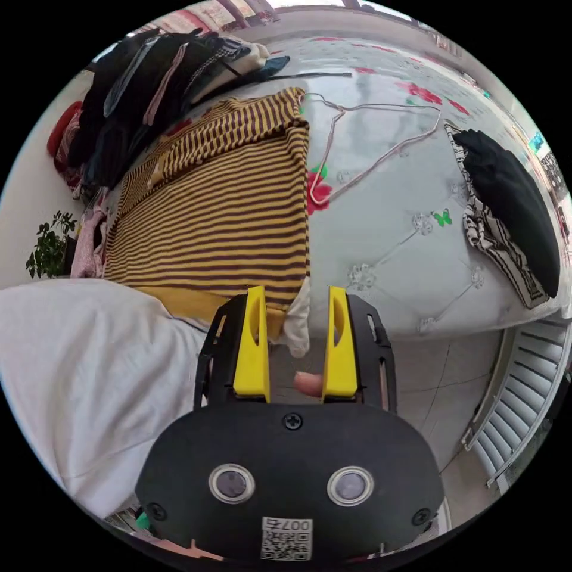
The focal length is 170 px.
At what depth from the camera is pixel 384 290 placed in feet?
0.586

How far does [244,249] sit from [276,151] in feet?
0.575

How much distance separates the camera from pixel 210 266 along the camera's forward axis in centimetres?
22.9

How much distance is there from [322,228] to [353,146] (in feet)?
0.507

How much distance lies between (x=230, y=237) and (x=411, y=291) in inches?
9.85

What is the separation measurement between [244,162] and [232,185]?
0.159ft

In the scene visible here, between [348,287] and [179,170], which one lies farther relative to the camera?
[179,170]

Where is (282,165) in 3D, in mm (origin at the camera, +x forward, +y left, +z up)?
(212, 8, 188)

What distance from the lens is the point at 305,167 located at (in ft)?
0.645

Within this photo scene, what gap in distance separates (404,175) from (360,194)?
84 mm

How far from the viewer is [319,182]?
20.3 centimetres

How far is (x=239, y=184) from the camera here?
23.0cm

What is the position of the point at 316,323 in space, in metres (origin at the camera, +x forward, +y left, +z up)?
(0.199, -0.034, -0.040)

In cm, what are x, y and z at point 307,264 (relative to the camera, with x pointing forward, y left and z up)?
(19.5, -2.4, 3.0)

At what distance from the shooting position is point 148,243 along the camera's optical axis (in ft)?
0.918

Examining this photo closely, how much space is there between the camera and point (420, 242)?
0.168 meters

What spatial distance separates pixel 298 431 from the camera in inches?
1.61

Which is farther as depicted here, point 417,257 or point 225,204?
point 225,204

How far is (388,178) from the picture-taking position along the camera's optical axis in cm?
17.9

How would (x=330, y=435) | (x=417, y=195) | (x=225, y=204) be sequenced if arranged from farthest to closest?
(x=225, y=204), (x=417, y=195), (x=330, y=435)

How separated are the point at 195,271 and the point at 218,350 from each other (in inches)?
8.09

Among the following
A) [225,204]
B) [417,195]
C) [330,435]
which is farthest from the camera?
[225,204]
